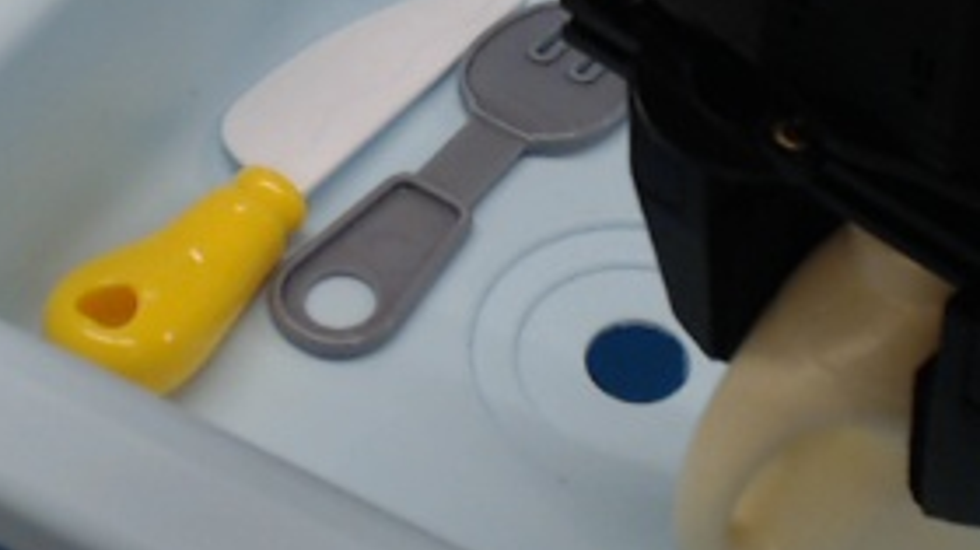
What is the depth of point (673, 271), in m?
0.282
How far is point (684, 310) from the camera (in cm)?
28.8
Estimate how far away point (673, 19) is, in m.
0.261
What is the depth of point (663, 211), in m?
0.273
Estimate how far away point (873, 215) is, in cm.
25.5
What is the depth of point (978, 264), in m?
0.245
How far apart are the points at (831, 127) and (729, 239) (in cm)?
4.2
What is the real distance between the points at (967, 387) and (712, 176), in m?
0.039
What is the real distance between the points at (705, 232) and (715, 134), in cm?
1.6
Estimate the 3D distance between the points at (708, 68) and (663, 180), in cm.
1.7
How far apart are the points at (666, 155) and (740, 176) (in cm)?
0.9
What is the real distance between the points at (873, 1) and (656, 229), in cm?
6.8
